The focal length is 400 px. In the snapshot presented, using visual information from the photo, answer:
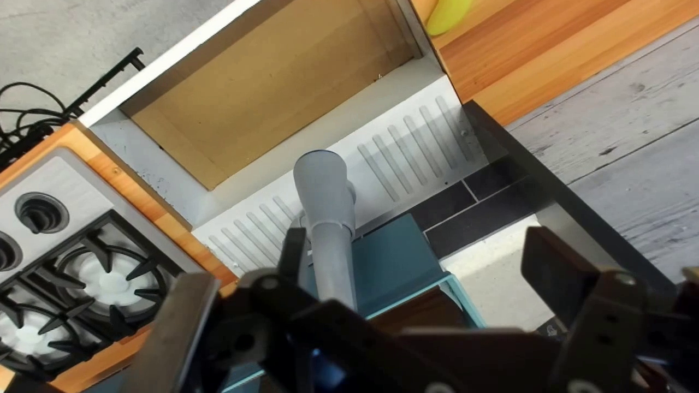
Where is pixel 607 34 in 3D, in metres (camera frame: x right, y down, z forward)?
(0.241, -0.152, 0.374)

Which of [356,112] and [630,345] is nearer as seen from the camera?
[630,345]

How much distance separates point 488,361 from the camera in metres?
0.088

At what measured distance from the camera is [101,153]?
0.411 m

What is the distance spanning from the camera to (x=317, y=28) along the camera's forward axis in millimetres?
448

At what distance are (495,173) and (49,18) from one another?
37.06 inches

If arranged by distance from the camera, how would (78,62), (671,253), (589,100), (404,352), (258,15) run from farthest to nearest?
(78,62) → (258,15) → (589,100) → (671,253) → (404,352)

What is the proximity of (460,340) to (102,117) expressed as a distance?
0.425m

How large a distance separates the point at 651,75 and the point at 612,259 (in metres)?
0.231

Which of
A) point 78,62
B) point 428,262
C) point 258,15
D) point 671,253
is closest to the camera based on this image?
point 671,253

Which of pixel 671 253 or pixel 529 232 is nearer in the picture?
pixel 529 232

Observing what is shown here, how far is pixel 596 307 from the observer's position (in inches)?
3.86

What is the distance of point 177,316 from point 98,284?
443mm

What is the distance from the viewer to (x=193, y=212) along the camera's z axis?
1.622ft

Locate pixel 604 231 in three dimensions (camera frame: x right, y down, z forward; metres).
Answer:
(0.140, 0.019, 0.220)

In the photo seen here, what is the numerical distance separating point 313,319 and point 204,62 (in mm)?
434

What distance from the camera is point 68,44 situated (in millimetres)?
860

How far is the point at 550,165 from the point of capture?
1.117 feet

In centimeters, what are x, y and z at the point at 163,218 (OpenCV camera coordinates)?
(-21.2, 2.4, 45.7)

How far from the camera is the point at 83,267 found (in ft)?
1.474

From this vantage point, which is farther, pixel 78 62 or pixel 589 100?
pixel 78 62

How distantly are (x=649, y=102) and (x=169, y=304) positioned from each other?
0.380 m

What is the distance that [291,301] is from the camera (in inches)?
4.09
